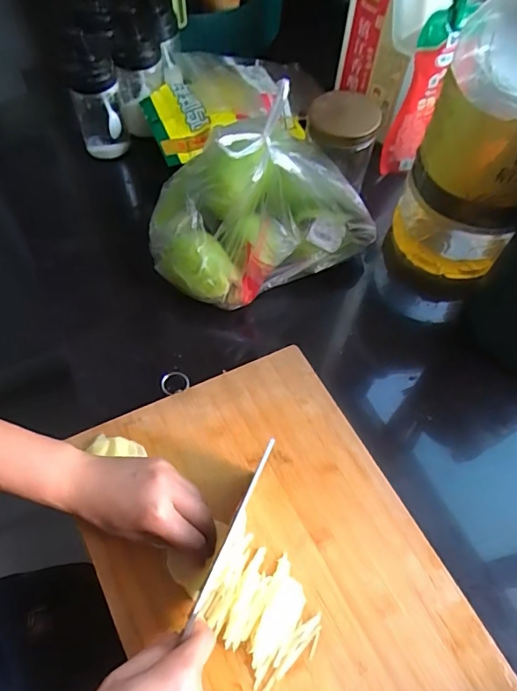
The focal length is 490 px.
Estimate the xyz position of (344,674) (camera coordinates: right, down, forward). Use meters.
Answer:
(0.068, 0.264, 0.362)

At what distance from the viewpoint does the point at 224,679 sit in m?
0.353

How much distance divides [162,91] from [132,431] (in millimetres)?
450

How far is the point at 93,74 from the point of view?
0.619 meters

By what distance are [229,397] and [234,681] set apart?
0.836ft

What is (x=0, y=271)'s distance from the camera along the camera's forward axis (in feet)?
2.973

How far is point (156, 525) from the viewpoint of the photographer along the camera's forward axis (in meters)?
0.344

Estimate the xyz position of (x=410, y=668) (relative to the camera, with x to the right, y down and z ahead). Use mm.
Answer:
(121, 260, 367)

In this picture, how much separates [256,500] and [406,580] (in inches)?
5.69

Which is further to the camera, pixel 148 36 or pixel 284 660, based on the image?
pixel 148 36

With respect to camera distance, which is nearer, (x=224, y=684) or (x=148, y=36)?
(x=224, y=684)

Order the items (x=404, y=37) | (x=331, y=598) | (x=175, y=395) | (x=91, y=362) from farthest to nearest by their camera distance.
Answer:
(x=91, y=362)
(x=404, y=37)
(x=175, y=395)
(x=331, y=598)

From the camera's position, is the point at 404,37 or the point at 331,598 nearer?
the point at 331,598

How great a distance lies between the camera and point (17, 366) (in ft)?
3.556

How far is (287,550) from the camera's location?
41.1 centimetres

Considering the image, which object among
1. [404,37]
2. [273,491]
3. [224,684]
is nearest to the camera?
[224,684]

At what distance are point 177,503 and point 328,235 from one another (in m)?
0.348

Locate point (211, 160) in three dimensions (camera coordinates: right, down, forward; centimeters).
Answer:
(-5.1, -18.0, 52.7)

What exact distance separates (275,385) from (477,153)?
29.5 centimetres

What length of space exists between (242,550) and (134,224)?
0.615 meters

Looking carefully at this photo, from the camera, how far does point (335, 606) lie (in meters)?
0.389

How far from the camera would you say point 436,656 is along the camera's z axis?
0.373 meters

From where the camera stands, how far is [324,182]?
0.536 meters
